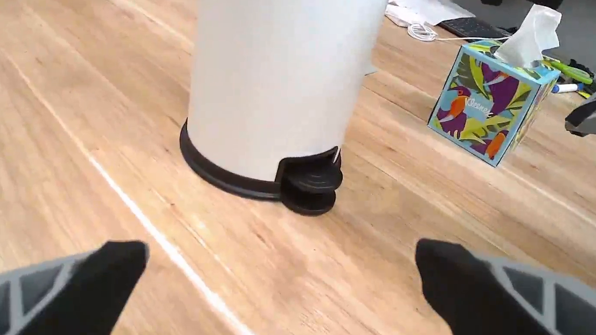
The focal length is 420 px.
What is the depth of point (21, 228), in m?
0.321
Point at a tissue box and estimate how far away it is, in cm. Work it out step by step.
Pixel: (490, 98)
Endpoints: (467, 150), (508, 64)
Apparent size = sqrt((508 - 467)^2 + (150 - 64)^2) = 95 px
Physical size: about 12.7 cm
Distance from the camera = focal length * physical size / apparent size = 420 * 12.7 / 95 = 56.1 cm
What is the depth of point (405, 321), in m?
0.327
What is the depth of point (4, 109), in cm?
44.1
